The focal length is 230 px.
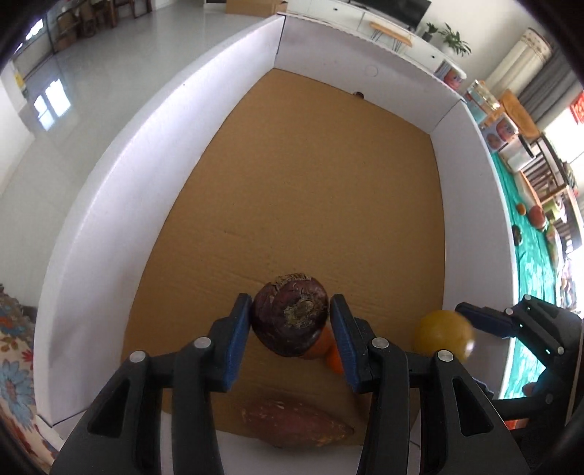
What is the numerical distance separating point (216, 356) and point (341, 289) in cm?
13.5

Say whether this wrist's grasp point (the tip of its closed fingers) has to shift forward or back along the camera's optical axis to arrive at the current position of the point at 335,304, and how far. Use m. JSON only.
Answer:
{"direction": "back", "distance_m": 0.031}

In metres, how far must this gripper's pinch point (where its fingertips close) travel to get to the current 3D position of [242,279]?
0.054

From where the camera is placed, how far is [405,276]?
0.201 metres

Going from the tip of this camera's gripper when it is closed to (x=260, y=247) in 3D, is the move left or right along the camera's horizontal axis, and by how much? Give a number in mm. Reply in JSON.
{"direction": "left", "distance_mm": 23}

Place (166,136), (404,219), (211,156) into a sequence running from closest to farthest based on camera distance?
(166,136) → (211,156) → (404,219)

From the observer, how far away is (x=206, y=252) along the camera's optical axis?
0.564ft

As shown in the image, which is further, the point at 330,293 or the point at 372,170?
the point at 372,170

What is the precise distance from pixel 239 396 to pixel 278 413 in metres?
0.041

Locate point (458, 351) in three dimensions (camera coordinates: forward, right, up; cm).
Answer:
(9.7, 10.5, -6.8)

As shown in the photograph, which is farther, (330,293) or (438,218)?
(438,218)

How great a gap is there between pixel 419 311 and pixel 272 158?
0.214 m

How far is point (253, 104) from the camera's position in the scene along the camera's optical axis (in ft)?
0.770

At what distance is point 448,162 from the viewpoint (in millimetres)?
245

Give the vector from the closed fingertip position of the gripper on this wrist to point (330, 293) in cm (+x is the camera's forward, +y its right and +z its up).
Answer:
(5.1, 3.5, -0.8)

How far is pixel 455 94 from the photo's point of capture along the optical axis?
0.213 metres

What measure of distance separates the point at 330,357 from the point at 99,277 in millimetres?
163

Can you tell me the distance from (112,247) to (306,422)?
0.163m

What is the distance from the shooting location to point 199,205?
18.3 cm

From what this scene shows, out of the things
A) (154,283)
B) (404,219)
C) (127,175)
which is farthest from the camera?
(404,219)

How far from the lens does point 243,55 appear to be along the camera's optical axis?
0.540ft

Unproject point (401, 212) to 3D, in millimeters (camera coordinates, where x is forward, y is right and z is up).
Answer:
(225, 124, 32)

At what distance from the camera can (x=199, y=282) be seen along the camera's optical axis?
16.3cm

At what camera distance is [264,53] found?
0.214 m

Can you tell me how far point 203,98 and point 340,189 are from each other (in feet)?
0.501

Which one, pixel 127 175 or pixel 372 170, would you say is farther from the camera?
pixel 372 170

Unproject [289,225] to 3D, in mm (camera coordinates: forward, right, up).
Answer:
(193, 0, 14)
